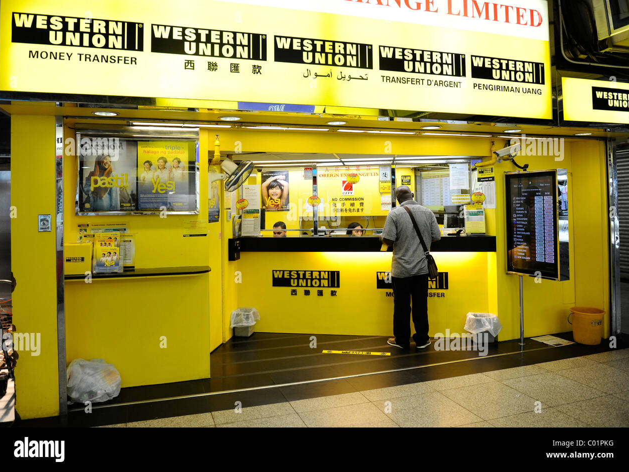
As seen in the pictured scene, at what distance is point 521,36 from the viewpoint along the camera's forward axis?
4.08 m

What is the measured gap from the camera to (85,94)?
3.01 metres

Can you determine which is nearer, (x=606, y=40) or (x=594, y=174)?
(x=606, y=40)

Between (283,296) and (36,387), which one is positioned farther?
(283,296)

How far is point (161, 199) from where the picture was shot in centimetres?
388

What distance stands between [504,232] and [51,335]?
4.92 metres

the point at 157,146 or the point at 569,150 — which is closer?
the point at 157,146

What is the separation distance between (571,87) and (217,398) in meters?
4.62

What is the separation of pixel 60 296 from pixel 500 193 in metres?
4.82

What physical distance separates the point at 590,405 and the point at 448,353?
1558 mm

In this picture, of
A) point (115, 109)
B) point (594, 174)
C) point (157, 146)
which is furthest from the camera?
point (594, 174)

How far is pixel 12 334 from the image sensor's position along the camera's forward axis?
3.44m

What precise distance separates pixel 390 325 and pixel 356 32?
354 cm

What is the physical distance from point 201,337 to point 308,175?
121 inches

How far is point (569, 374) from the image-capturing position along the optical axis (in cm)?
401

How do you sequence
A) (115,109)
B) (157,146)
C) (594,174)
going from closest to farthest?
(115,109), (157,146), (594,174)

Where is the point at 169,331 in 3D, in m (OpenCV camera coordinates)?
(-1.36, 0.89, 3.92)

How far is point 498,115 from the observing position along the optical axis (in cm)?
402

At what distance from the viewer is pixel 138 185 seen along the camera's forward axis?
12.6ft

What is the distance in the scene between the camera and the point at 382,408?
3.34 metres

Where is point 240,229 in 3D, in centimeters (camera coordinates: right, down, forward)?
(-103, -9, 579)

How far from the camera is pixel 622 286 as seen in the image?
8.66 metres

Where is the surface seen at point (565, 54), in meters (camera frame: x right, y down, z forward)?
(2.55, -1.85, 4.25)
